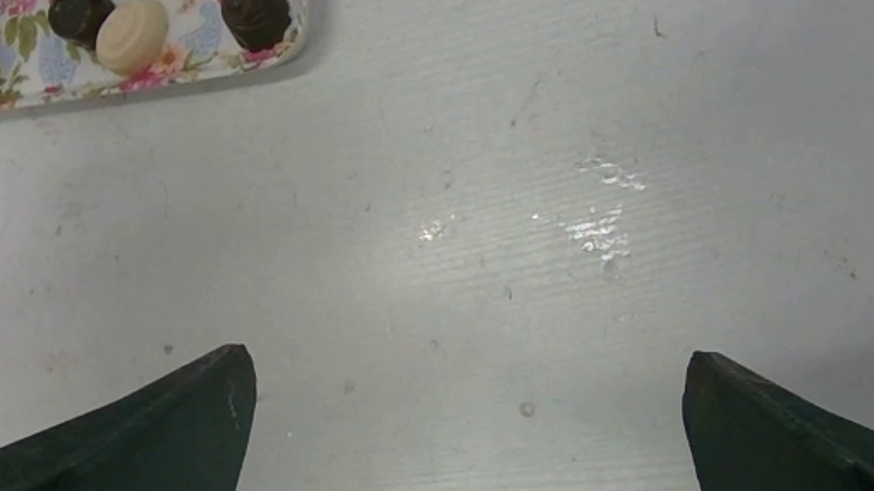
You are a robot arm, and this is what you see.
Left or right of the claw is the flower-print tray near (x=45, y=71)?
Looks like left.
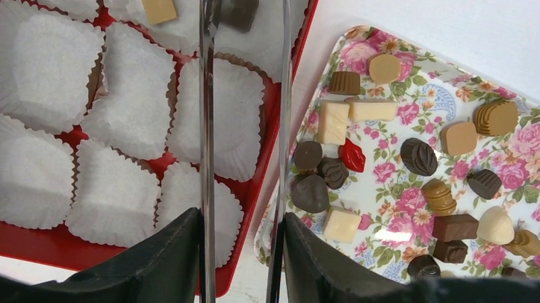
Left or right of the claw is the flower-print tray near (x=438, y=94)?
Looks like right.
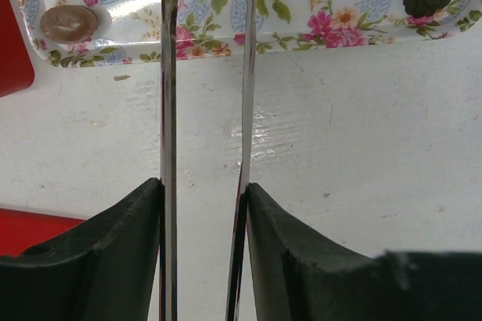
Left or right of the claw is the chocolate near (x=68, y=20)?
Looks like left.
